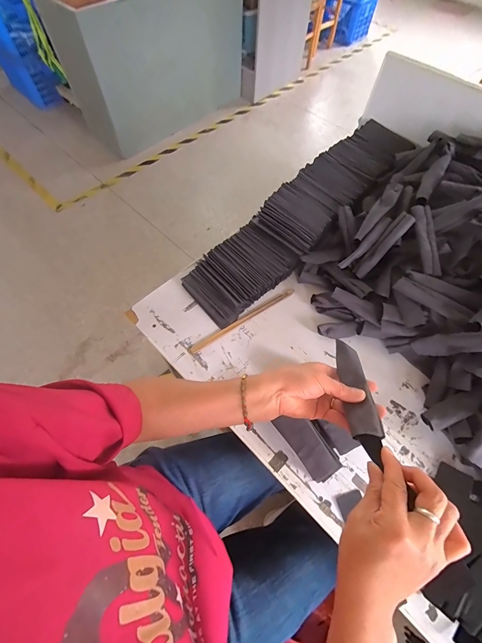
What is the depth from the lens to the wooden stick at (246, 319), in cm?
62.8
